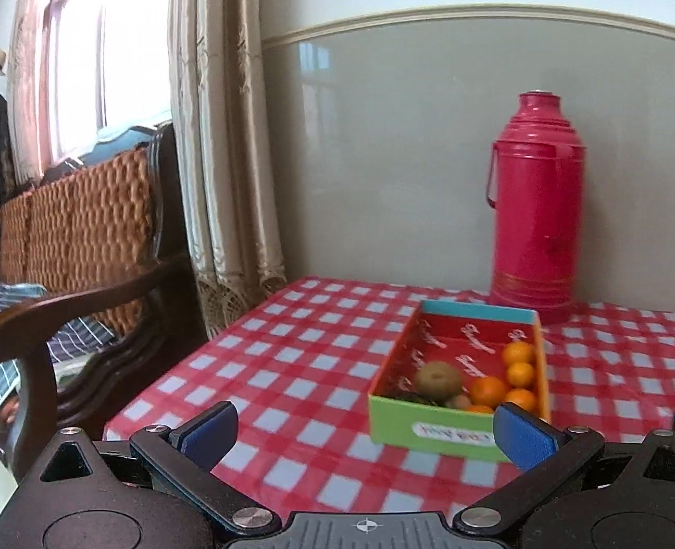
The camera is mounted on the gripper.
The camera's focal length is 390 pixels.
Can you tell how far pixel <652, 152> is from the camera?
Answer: Estimated at 19.3 in.
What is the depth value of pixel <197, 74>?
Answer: I'd estimate 26.9 in.
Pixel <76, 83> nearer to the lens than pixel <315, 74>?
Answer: No
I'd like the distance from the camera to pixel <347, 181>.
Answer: That's 30.6 in.
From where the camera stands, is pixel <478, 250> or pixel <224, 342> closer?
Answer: Looks like pixel <224, 342>.
